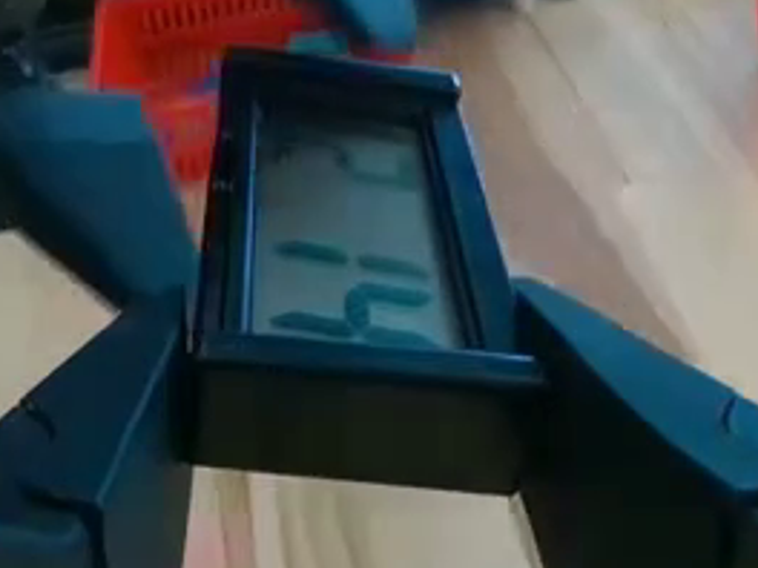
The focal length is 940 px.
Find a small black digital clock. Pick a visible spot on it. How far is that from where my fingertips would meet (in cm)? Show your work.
Where the fingertips would meet: pixel (365, 317), depth ≈ 10.9 cm
Small black digital clock: pixel (354, 285), depth ≈ 10.1 cm
Forward = object depth - fingertip depth = 10.1 - 10.9 = -0.8 cm
Right of the fingertips ≈ -0.2 cm
Down from the fingertips ≈ -0.5 cm
Distance = sqrt(forward^2 + right^2 + down^2) = sqrt((-0.8)^2 + (-0.2)^2 + (-0.5)^2) = 1.0 cm
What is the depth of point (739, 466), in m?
0.064
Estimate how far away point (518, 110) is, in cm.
47.3
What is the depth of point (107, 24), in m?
0.488
